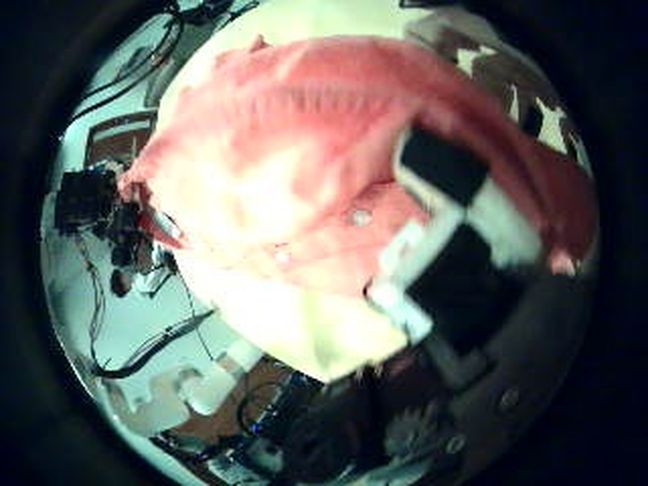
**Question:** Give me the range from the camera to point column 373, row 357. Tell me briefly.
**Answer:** About 0.173m.

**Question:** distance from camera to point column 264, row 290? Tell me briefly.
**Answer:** Close to 0.217m.

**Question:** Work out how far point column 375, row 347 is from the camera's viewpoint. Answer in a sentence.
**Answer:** It's about 0.164m away.

